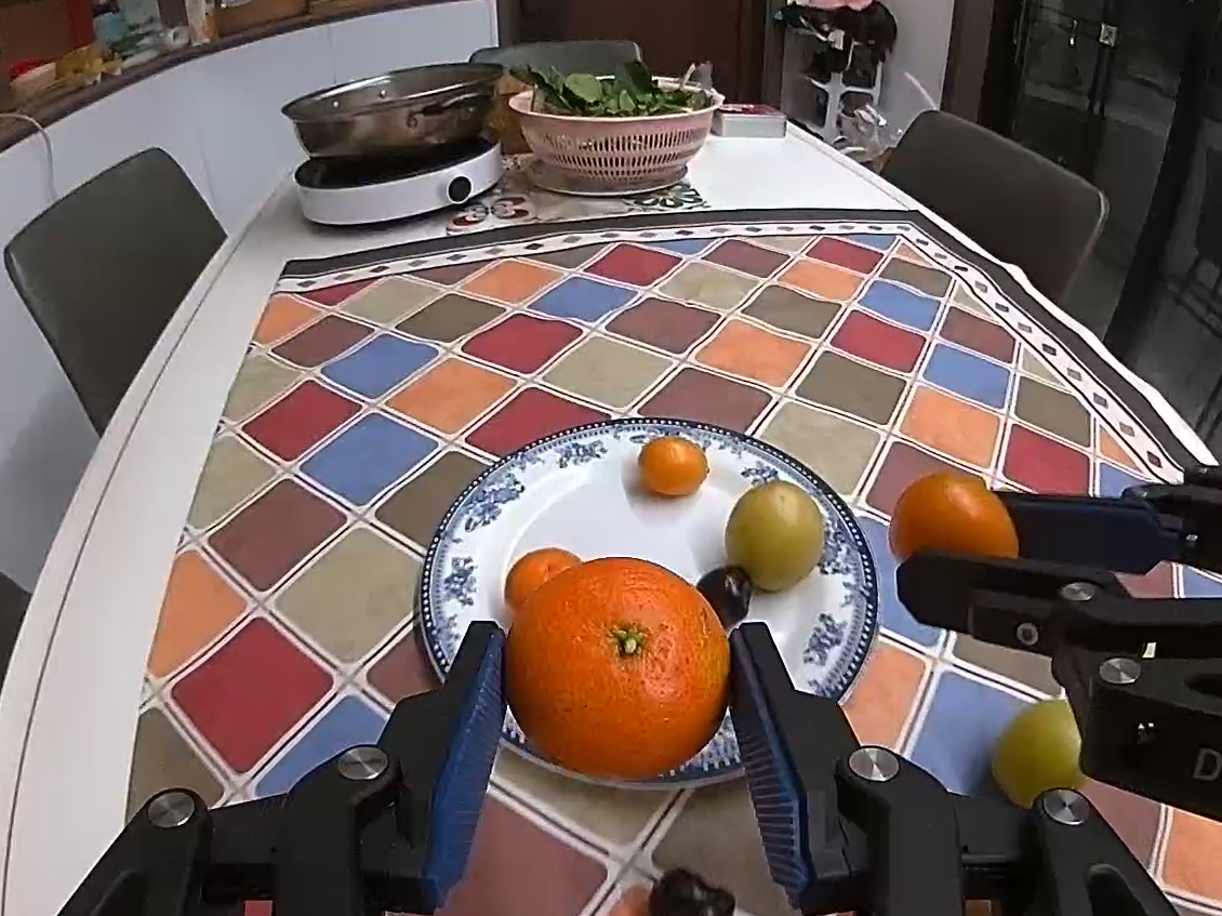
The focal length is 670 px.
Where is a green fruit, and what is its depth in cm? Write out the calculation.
Position in the image: (776, 519)
Opposite edges: (739, 498), (810, 569)
Apparent span = √((810 - 739)² + (569 - 498)²) = 100 px
Actual span ≈ 4.7 cm
Distance = focal length × actual span / apparent span = 670 × 4.7 / 100 = 31.5 cm
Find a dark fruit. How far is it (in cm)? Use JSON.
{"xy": [687, 910], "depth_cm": 18.7}
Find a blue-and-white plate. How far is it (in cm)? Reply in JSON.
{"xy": [567, 490], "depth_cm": 36.0}
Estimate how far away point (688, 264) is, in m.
0.57
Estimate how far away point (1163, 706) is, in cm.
6.3
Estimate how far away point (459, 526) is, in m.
0.33
